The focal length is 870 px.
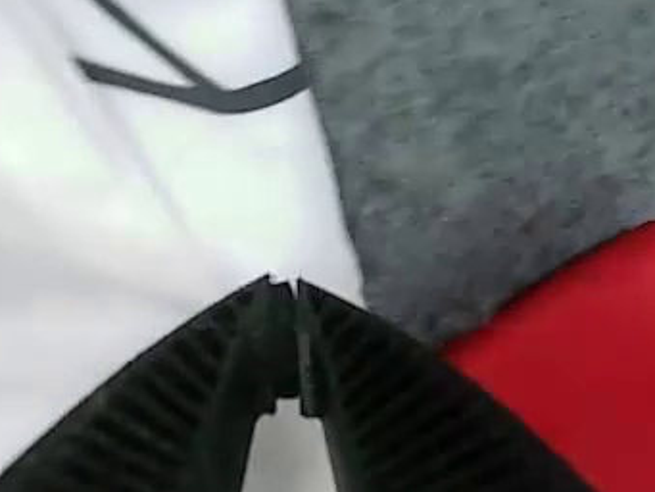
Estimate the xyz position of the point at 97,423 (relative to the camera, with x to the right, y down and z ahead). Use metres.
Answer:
(-0.026, 0.020, 0.100)

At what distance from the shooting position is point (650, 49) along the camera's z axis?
0.18m

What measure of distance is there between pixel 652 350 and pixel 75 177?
4.93 inches

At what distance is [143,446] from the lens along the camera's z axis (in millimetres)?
97

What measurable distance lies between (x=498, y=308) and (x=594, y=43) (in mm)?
58

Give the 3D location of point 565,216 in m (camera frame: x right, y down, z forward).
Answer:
(0.051, -0.006, 0.186)

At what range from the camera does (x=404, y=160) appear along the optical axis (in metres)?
0.17

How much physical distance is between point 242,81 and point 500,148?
5.5cm

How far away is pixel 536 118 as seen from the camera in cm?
17.3

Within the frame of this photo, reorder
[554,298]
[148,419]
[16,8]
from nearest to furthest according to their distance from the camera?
[148,419], [16,8], [554,298]

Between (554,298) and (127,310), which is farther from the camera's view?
(554,298)

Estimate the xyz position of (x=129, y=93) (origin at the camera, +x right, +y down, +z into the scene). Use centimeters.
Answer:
(-3.3, -2.5, 14.3)

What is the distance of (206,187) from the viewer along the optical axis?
0.508ft

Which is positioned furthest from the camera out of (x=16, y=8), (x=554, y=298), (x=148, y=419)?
(x=554, y=298)

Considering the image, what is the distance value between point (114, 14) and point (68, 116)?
1.8cm

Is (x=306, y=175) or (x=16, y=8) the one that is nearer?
(x=16, y=8)

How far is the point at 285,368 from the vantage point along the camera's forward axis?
0.13 metres

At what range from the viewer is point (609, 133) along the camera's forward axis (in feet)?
0.60

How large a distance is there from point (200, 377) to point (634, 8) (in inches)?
4.62

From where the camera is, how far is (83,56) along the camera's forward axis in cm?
13.8

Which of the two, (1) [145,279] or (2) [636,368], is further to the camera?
(2) [636,368]

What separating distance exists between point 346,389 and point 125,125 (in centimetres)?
6.5

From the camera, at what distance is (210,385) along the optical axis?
0.11m
